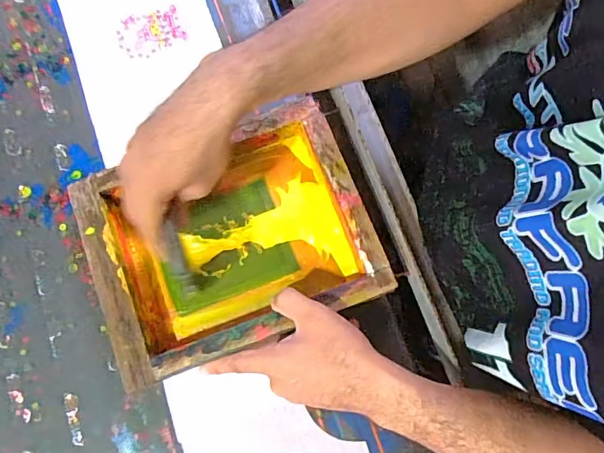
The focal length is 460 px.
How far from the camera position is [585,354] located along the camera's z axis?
0.272m

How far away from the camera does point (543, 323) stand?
1.017 feet

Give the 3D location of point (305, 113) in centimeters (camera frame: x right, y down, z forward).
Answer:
(0.4, -11.7, 47.7)

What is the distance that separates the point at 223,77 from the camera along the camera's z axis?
342mm

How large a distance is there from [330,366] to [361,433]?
0.105 metres

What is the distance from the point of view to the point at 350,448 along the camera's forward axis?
441 mm

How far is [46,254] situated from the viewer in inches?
19.15

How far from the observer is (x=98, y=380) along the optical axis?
462 mm

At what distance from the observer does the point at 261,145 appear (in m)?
0.506

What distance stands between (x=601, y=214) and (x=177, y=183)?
281 millimetres

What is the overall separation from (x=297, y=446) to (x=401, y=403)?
5.02 inches

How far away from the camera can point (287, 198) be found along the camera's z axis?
1.629 ft

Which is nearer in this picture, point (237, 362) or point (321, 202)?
point (237, 362)

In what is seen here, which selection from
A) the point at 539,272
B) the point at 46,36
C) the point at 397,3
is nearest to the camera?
the point at 539,272

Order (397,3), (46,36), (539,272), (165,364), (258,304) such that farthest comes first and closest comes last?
(46,36) → (258,304) → (165,364) → (397,3) → (539,272)

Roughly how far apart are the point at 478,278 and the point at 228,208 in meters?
0.261

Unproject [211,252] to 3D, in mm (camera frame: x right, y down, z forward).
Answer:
(-95, 27, 485)

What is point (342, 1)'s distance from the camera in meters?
0.350

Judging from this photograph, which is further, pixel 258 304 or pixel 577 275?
pixel 258 304

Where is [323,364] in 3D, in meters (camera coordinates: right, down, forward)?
(0.018, 0.117, 0.392)

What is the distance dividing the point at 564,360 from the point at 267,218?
0.301m

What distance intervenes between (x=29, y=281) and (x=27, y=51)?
0.882ft

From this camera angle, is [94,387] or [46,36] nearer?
[94,387]
